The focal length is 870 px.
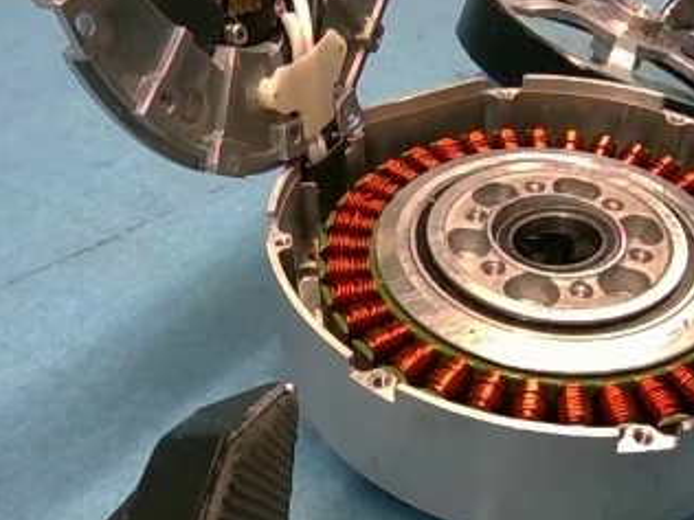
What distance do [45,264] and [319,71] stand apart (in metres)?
0.076

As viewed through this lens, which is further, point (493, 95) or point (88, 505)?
point (493, 95)

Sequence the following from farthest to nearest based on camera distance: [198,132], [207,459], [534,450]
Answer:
[198,132] > [534,450] > [207,459]

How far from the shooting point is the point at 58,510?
0.136 metres

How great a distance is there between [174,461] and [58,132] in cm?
16.9

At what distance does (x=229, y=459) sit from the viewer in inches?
3.25

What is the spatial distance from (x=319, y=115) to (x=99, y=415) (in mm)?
64

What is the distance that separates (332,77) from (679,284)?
0.228 ft

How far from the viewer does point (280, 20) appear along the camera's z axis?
15.0 cm

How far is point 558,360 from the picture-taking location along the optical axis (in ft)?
0.406

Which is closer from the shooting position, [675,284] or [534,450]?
[534,450]

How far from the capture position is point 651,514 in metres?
0.116

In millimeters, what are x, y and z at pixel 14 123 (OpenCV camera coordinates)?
(-88, -36, 238)

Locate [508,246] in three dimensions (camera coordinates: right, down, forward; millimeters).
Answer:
(27, -2, 145)

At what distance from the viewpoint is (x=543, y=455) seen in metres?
0.106

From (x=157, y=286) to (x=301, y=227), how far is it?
43 mm

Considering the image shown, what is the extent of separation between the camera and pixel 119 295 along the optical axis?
17.9 centimetres

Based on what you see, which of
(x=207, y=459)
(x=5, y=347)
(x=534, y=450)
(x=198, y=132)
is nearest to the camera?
(x=207, y=459)

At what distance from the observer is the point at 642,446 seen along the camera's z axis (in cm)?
10.4

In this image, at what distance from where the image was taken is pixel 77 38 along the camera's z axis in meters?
0.110

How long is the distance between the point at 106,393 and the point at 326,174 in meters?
0.055

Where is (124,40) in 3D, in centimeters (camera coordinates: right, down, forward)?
(-2.9, -2.9, 11.7)
